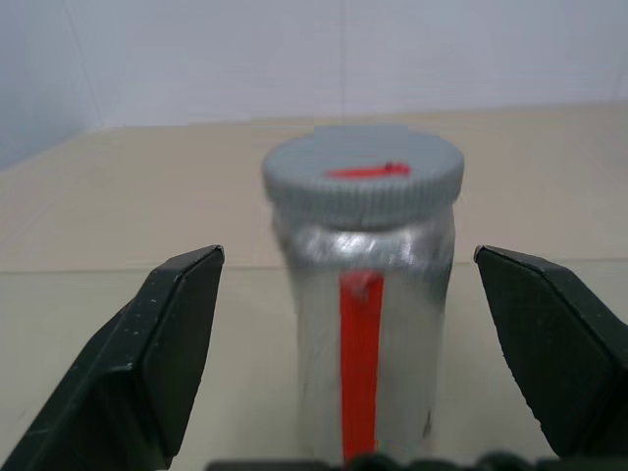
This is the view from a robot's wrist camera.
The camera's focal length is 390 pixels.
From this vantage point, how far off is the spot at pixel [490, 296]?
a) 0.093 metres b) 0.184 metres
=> a
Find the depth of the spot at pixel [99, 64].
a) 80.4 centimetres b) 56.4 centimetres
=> b
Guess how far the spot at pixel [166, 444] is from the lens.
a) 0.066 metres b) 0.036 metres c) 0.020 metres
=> a
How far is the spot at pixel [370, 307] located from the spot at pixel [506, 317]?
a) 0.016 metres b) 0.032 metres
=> b
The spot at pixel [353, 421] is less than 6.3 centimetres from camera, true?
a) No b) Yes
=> a
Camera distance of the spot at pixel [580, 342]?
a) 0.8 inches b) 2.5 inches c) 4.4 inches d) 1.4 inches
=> b
